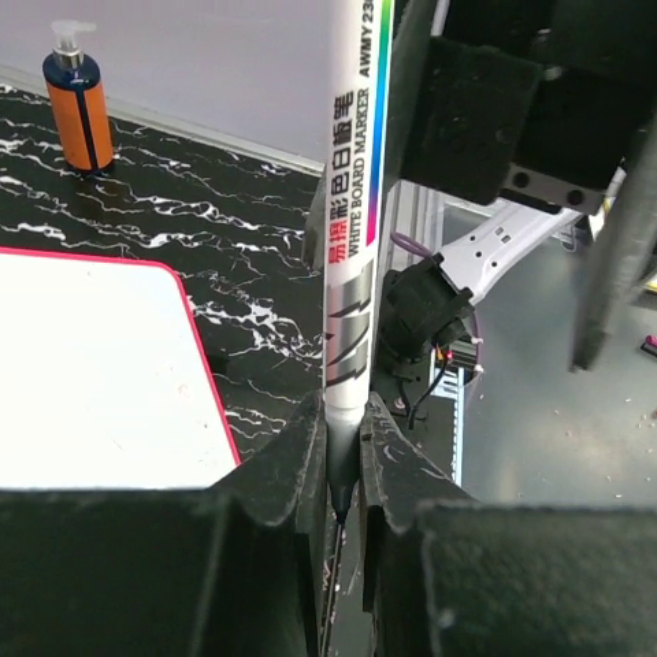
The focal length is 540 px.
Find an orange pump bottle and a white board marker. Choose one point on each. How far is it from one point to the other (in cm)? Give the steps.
Orange pump bottle: pixel (78, 111), depth ≈ 58.0 cm
White board marker: pixel (353, 205), depth ≈ 10.0 cm
Gap across the image ≈ 37.0 cm
Depth gap = 58.0 - 10.0 = 48.0 cm
Total distance = √(gap across the image² + depth gap²) = √(37.0² + 48.0²) = 60.6 cm
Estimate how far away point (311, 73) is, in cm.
68.6
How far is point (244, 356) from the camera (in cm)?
61.0
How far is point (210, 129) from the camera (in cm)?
75.6
